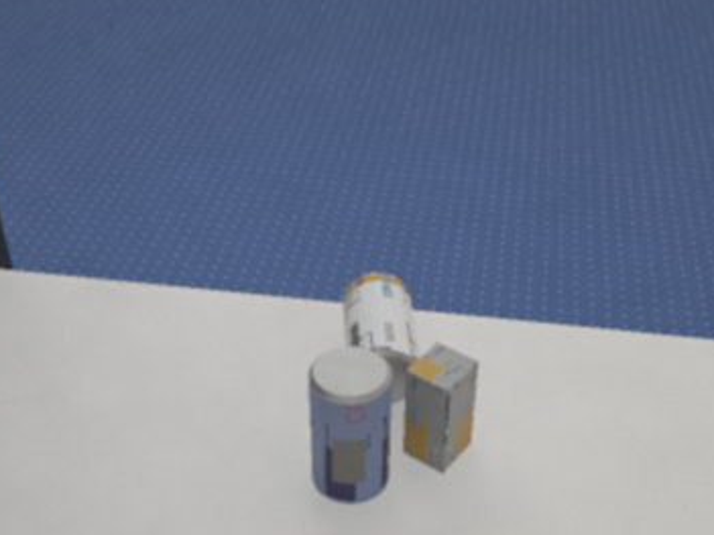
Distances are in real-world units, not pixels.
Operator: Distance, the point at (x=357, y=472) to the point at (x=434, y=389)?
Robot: approx. 3.6 inches
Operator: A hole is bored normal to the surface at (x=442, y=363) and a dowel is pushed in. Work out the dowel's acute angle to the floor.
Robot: approx. 90°
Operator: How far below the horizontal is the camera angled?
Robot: approx. 36°
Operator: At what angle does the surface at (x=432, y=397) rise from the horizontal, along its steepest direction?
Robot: approx. 89°
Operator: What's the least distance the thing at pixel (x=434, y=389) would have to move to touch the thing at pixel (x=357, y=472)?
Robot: approx. 0.8 inches
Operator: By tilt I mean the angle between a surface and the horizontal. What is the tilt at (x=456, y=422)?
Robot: approx. 90°
